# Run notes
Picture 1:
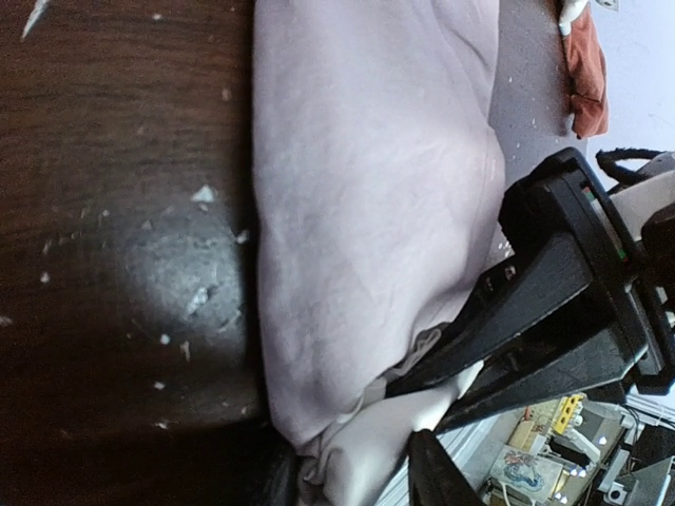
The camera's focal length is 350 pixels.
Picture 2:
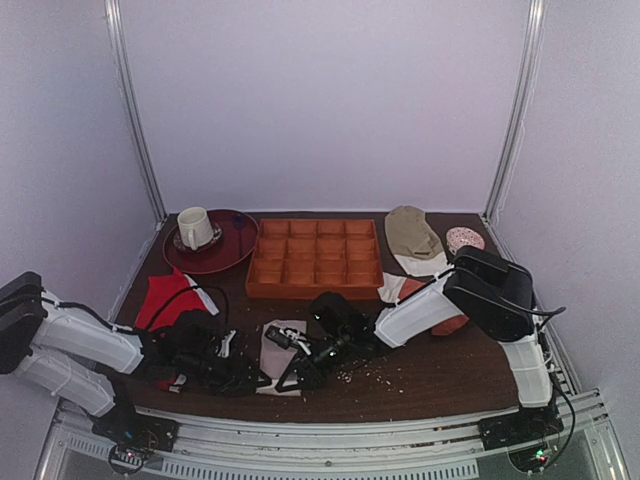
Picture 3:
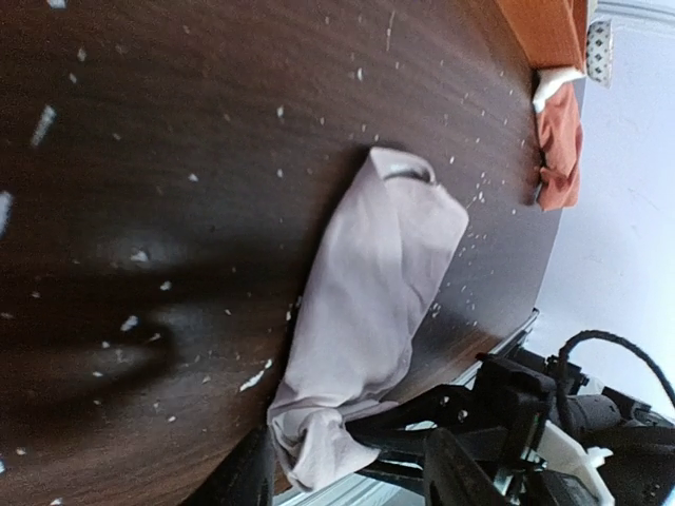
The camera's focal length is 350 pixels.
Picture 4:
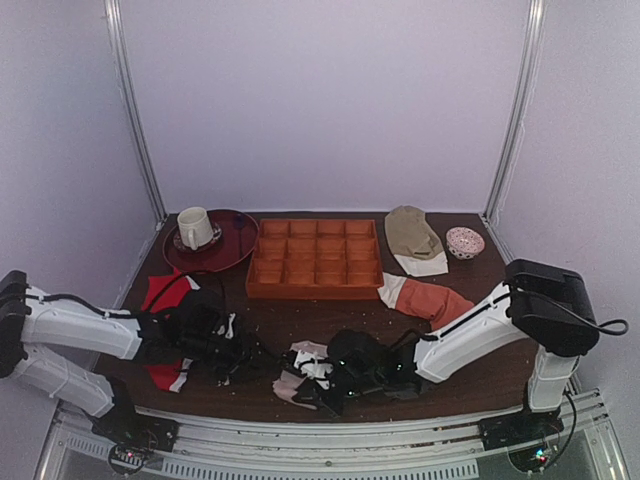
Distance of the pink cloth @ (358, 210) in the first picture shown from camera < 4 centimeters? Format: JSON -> {"estimate": false}
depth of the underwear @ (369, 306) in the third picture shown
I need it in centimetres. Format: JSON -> {"estimate_cm": 15.5}
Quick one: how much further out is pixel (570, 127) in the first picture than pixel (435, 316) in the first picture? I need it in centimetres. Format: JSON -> {"estimate_cm": 22.3}
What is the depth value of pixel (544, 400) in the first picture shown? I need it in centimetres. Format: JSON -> {"estimate_cm": 9.6}
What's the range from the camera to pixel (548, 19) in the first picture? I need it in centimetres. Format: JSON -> {"estimate_cm": 20.4}
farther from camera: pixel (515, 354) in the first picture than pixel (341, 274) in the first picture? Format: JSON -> {"estimate": true}
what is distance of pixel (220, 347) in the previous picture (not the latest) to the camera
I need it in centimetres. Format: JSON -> {"estimate_cm": 11.5}
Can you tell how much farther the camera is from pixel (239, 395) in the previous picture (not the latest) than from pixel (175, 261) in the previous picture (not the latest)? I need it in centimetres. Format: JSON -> {"estimate_cm": 3.5}
